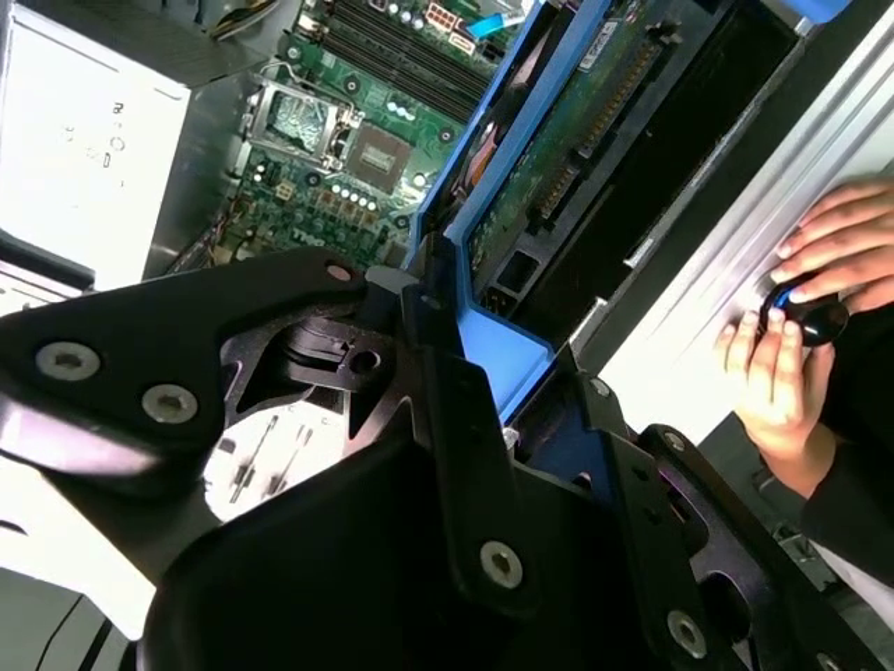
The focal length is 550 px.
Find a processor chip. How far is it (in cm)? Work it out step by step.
Position in the image: (380, 154)
Opposite edges: (354, 146), (402, 171)
Size in the image = √((402 − 354)² + (171 − 146)²) = 54 px
Real size ≈ 4.0 cm
Distance = focal length × real size ÷ size in the image = 550 × 4.0 ÷ 54 = 40.7 cm
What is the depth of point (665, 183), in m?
0.121
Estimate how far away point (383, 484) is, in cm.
7.7
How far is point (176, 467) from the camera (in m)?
0.065
